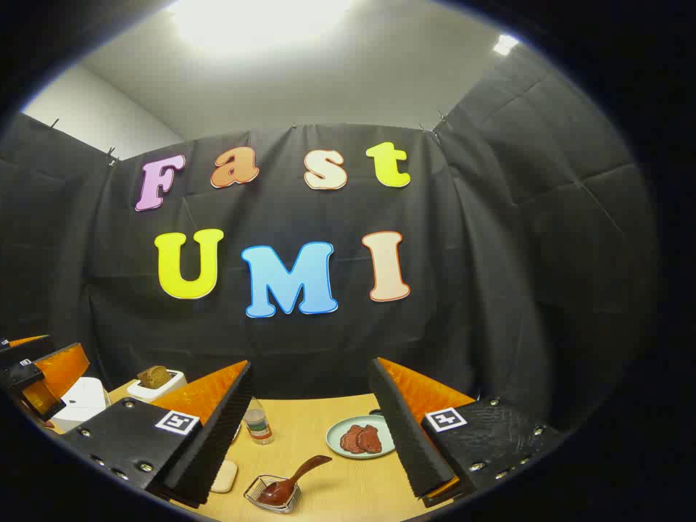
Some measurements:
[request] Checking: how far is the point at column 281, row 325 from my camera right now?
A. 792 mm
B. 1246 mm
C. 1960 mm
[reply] A. 792 mm
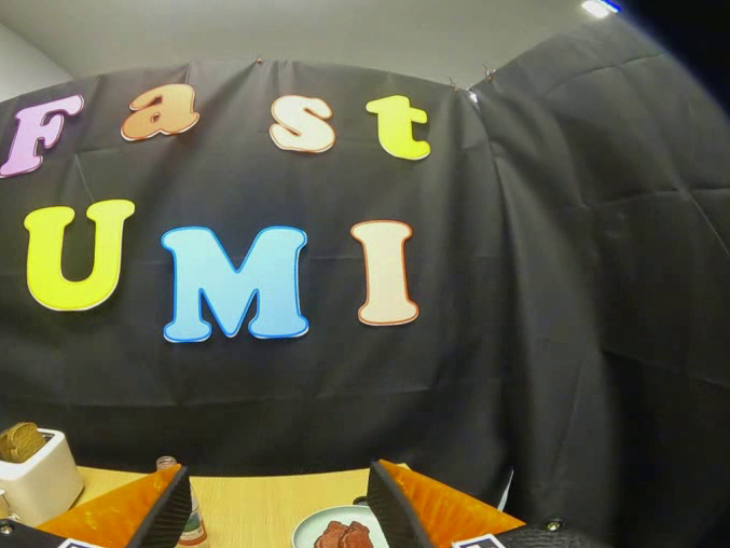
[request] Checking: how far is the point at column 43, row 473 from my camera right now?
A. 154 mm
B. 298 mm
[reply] B. 298 mm
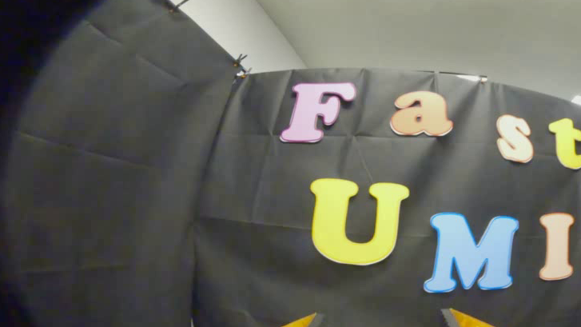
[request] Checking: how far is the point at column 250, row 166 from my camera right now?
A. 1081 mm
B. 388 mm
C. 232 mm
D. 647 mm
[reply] A. 1081 mm
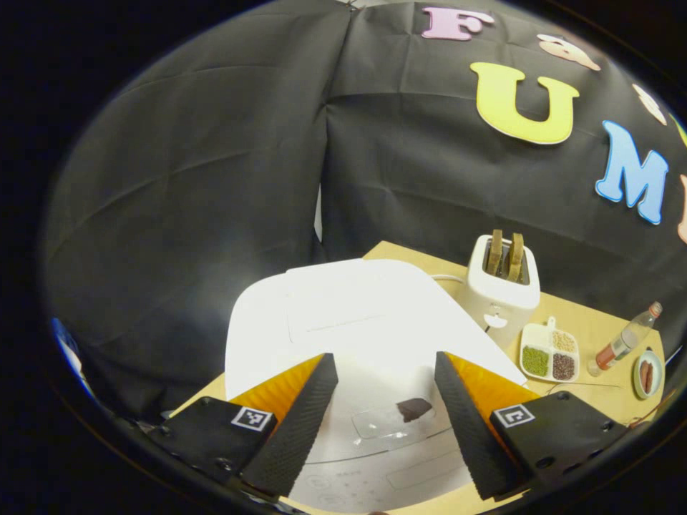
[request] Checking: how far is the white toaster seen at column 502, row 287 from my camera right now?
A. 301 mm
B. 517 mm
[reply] A. 301 mm
